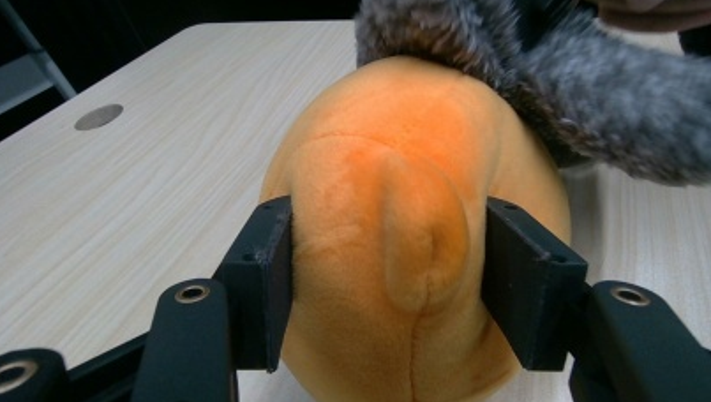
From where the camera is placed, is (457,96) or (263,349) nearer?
(263,349)

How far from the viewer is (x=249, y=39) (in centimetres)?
48.4

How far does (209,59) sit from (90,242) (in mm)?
287

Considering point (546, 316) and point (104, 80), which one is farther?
point (104, 80)

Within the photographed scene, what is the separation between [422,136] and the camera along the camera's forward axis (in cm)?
8.5

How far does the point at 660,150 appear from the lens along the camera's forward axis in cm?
10.7

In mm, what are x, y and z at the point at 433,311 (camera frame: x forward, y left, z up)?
(80, -16, -23)

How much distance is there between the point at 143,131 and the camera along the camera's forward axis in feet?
1.172

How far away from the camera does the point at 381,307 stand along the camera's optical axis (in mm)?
80

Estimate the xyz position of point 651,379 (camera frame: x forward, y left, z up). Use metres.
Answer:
(0.047, -0.036, -0.022)

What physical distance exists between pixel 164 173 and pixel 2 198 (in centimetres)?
14.4

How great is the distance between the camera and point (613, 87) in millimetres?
114

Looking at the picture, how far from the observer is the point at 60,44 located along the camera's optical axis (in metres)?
1.608

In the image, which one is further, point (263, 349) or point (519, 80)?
point (519, 80)

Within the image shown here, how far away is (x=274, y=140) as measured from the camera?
12.23 inches

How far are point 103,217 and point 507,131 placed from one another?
27.8cm

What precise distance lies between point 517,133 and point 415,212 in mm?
74
